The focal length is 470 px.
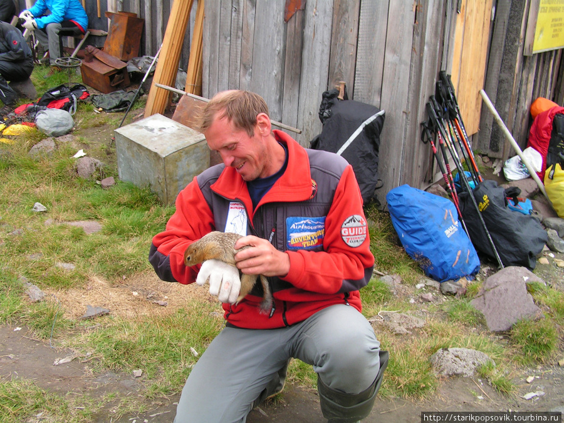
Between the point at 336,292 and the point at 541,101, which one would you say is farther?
the point at 541,101

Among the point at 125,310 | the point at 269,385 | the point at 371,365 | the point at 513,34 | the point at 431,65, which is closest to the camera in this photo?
the point at 371,365

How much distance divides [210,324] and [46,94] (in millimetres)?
5908

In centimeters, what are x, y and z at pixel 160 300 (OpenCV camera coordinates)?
(-95, 69, 367)

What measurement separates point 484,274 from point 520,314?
0.95 metres

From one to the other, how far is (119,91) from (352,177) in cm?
676

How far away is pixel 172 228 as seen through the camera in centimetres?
227

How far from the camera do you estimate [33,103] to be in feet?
24.9

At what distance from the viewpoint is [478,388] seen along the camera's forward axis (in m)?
2.80

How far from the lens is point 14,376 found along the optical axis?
2676mm

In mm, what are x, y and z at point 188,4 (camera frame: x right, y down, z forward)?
(-1291, -2868, 6520)

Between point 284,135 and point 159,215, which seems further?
point 159,215

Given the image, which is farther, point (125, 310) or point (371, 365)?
point (125, 310)

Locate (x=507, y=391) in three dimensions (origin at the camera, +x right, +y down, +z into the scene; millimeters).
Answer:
(1322, 1059, 2758)

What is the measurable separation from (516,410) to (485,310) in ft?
3.54

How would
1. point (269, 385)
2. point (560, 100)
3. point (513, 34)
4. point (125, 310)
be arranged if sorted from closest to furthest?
point (269, 385), point (125, 310), point (513, 34), point (560, 100)

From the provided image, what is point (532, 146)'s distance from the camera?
668 cm

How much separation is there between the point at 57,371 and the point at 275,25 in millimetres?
4012

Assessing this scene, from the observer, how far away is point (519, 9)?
6066 mm

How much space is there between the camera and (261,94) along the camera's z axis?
546 cm

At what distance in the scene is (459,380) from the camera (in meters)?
2.86

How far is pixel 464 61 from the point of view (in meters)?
5.45

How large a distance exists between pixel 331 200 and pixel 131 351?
1.69m
